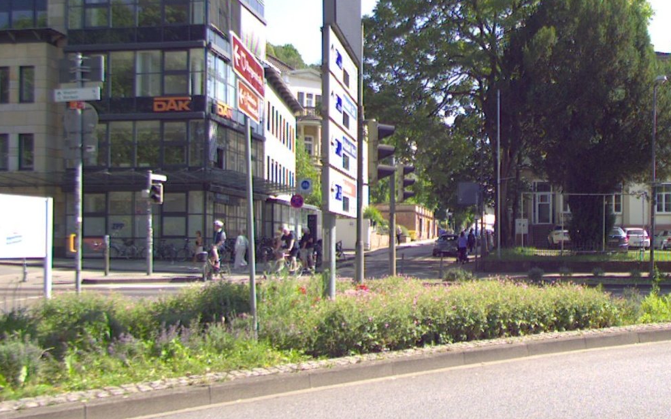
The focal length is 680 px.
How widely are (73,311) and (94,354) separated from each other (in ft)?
10.3

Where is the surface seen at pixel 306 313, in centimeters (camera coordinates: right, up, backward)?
(-32, -121, -821)

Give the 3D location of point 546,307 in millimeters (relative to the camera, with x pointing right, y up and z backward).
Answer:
(2933, -1303, -9040)

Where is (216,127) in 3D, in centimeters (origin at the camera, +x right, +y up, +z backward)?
(-569, 385, -3440)

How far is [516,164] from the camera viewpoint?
148 feet

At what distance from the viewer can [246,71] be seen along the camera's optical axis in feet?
26.8

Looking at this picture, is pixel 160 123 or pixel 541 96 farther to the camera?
pixel 160 123

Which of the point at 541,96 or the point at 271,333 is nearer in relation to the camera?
the point at 271,333

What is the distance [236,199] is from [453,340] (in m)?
29.2

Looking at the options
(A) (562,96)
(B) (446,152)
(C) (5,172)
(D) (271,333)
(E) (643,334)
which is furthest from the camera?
(B) (446,152)

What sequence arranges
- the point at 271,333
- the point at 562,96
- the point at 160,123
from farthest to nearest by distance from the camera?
the point at 160,123 → the point at 562,96 → the point at 271,333

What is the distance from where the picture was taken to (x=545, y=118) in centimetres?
2716

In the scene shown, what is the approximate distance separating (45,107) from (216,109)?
356 inches

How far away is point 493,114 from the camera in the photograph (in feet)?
104

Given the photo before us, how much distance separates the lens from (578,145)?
26.4 m

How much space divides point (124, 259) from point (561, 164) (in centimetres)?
2204

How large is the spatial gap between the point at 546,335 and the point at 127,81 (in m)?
35.9

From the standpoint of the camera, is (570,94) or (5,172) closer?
(570,94)

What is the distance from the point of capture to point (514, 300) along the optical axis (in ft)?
28.7

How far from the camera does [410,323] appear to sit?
25.7 feet

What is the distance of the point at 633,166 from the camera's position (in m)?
28.0

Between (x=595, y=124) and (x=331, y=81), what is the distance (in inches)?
857

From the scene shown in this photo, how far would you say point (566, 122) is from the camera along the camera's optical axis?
26.3 m
